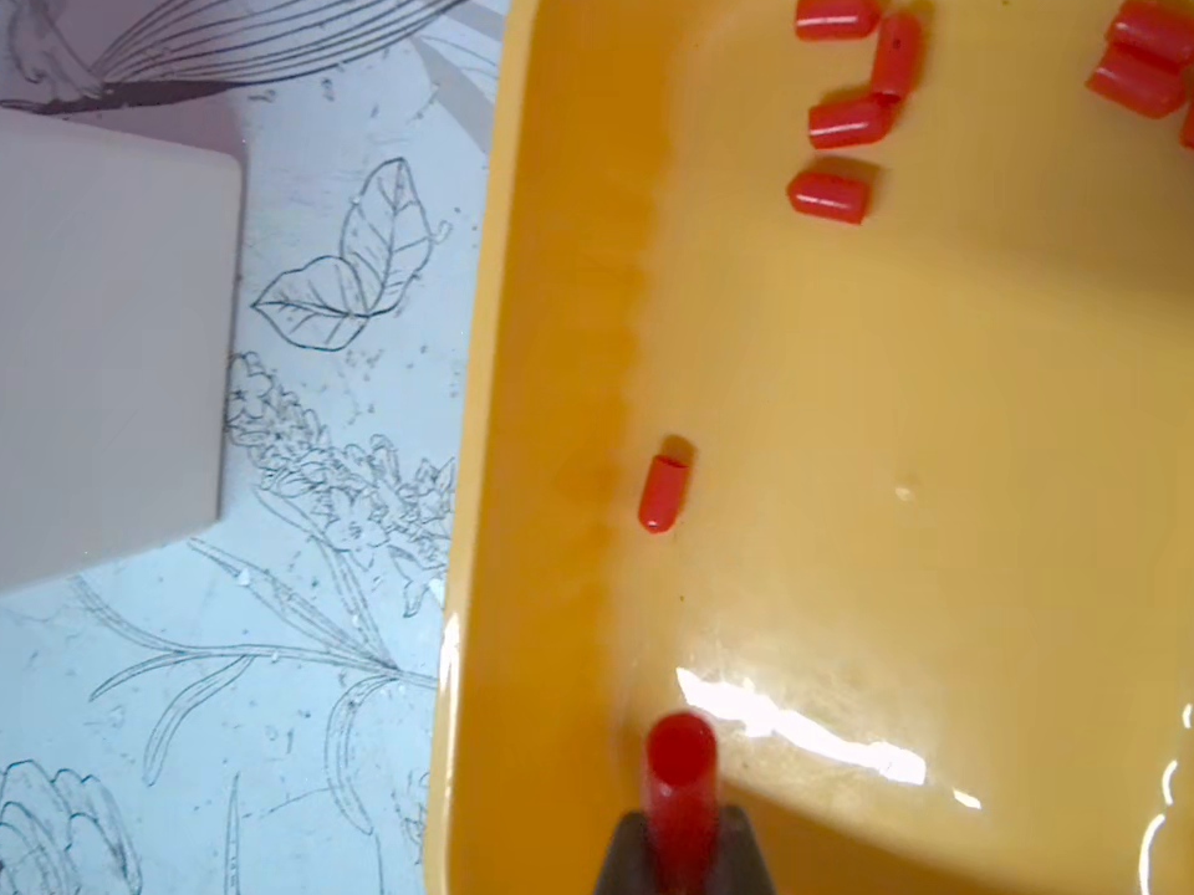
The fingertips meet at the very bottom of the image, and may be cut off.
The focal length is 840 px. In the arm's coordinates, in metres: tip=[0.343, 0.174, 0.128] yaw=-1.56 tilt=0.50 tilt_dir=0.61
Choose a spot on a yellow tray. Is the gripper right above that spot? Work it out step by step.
Yellow tray: at (1085, 598)
Where the gripper would land: (680, 863)
Error right in the image ~ 0.060 m
Error up in the image ~ 0.000 m
Image right, in the arm's axes = (cos(yaw), sin(yaw)) = (cos(-1.56), sin(-1.56)) = (0.011, -1.000)
Image up, in the arm's axes = (-sin(yaw), cos(yaw)) = (1.000, 0.011)
Move = error right * image right + error up * image up = 0.060 * (0.011, -1.000) + 0.000 * (1.000, 0.011) = (0.001, -0.060) m
Goal = tip + move = (0.343, 0.174) + (0.001, -0.060) = (0.344, 0.114) m
Length of the move = sqrt(0.001**2 + (-0.060)**2) = 0.060 m
Lined up (within 0.02 m)? 0.060 >= 0.02, so no
